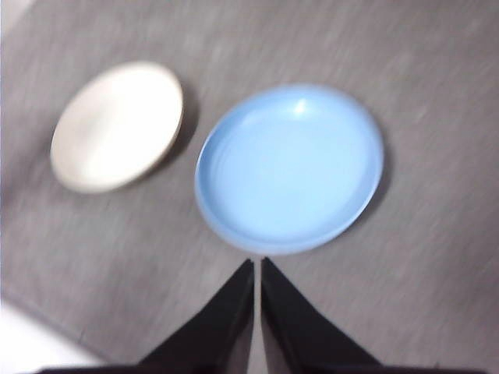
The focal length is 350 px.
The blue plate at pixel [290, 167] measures 19.9 cm across.
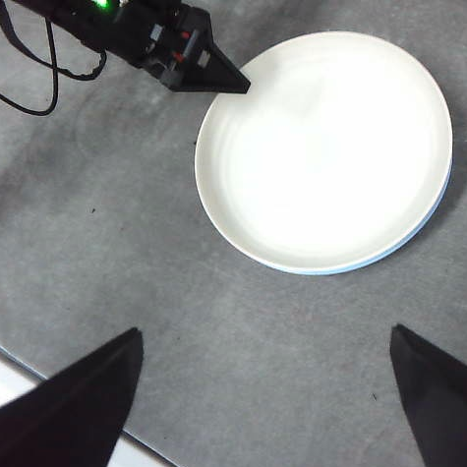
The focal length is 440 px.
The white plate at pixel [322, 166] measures 21.0 cm across.
